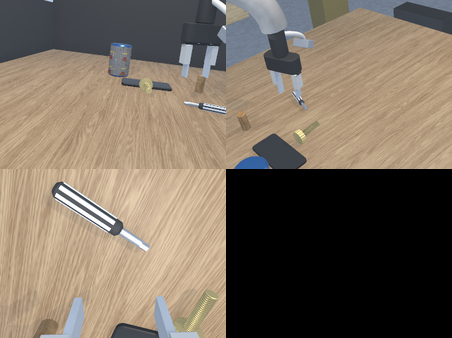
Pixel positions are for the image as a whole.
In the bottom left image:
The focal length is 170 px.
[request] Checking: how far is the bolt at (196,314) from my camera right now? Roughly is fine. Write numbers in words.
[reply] one hundred ninety-seven millimetres
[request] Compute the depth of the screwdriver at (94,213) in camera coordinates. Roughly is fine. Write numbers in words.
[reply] one hundred fifty-six millimetres
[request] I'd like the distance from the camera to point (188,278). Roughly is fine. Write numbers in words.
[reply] two hundred two millimetres
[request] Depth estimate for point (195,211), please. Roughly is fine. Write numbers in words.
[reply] one hundred sixty-five millimetres
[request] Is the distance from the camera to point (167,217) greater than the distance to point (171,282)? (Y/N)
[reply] N
